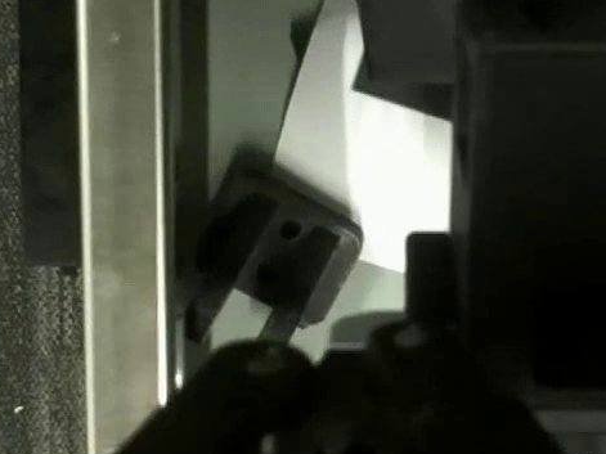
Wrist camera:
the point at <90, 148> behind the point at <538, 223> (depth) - 0.08 m
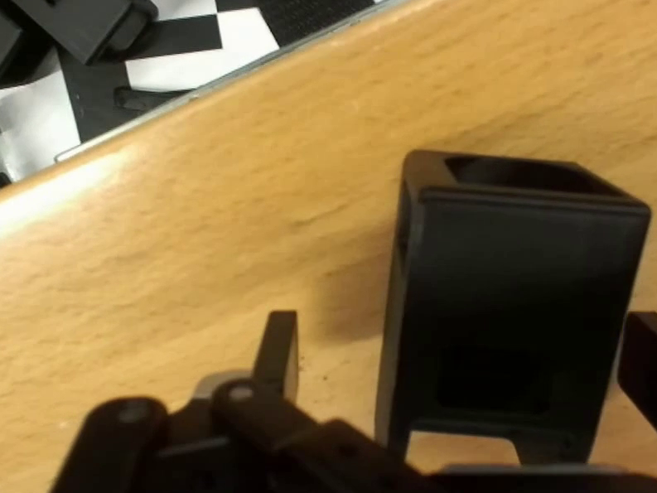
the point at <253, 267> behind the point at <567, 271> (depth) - 0.05 m
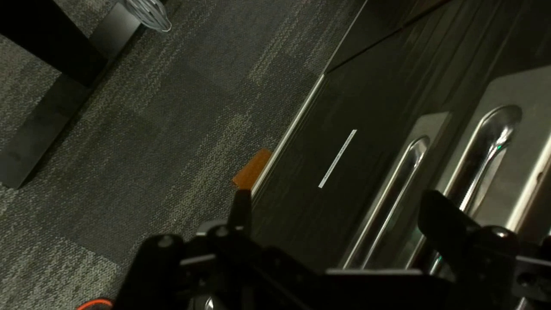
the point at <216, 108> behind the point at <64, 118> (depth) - 0.14 m
